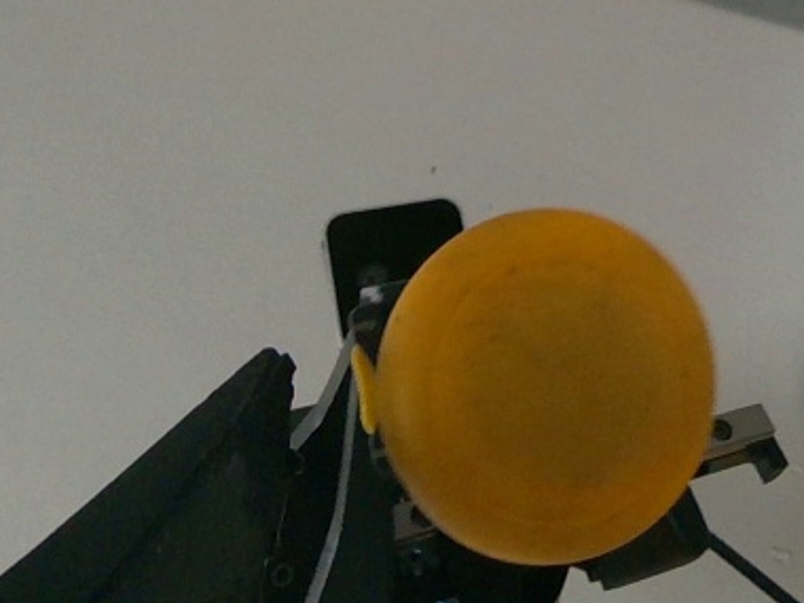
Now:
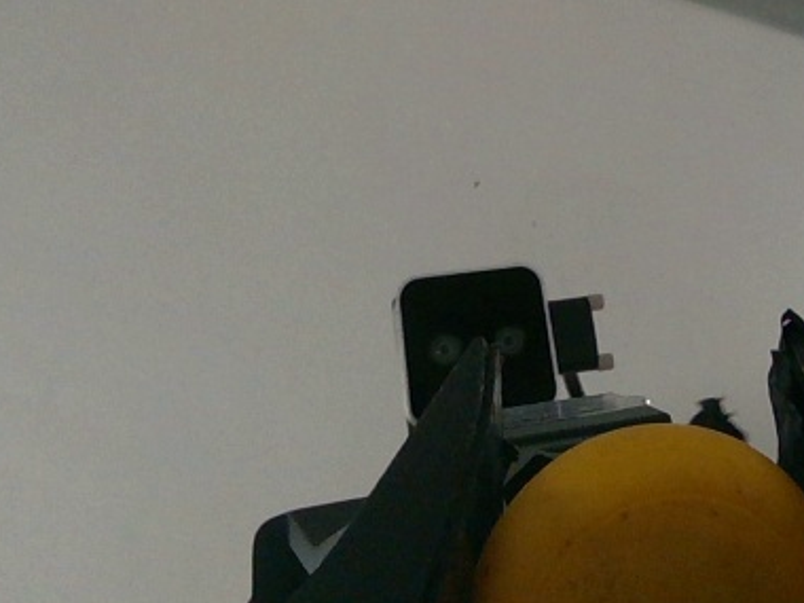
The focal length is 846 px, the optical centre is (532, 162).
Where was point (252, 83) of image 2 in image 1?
[209, 82]
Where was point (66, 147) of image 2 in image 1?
[24, 153]
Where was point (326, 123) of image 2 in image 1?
[284, 117]
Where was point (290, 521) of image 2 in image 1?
moved
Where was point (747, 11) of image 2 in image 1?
out of view
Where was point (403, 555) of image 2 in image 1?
on the gripper
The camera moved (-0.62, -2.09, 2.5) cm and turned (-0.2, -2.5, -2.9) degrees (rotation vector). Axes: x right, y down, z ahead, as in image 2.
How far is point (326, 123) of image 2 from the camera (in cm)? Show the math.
In image 1: (284, 117)
Lens distortion: small
Corrected for the turn = (284, 117) rotated by (0.2, 2.5, 2.9) degrees = (326, 103)
Shift in y = 103 − 123 = -20 px
Pixels from centre = 103 − 162 = -59 px
Depth = (focal length × move down − pixels from centre × move ahead) / shift = (846 × (-2.09) − (-59) × 2.5) / (-20) = (-1768.14 − (-147.5)) / (-20) = -1620.64 / (-20) = 81.0 cm
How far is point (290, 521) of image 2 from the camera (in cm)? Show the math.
In image 1: it moved, so can't triangulate
Estimated depth ≈ 20.3 cm
